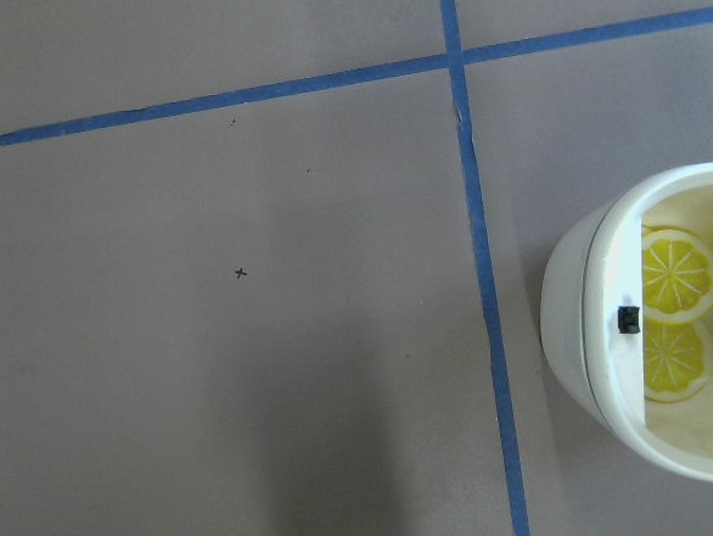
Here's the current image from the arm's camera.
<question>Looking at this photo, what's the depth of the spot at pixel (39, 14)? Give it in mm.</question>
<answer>Around 421 mm</answer>
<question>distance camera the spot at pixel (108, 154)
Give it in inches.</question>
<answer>Around 16.1 in</answer>
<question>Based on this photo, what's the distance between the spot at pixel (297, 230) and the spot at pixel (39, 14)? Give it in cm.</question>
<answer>Around 26.0 cm</answer>
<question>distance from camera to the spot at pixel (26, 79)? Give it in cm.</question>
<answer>Around 41.9 cm</answer>
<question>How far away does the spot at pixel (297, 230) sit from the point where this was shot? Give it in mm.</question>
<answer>Around 389 mm</answer>
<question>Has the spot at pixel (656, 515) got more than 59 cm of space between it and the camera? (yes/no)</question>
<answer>No</answer>
